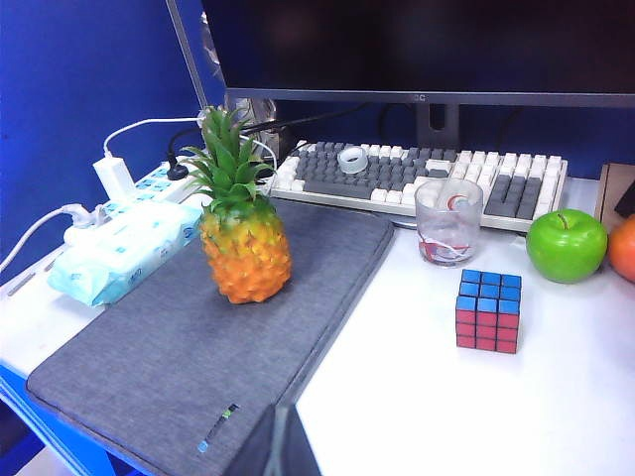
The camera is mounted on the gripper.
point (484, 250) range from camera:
59.4 centimeters
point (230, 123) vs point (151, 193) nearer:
point (230, 123)
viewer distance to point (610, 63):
47.3 centimeters
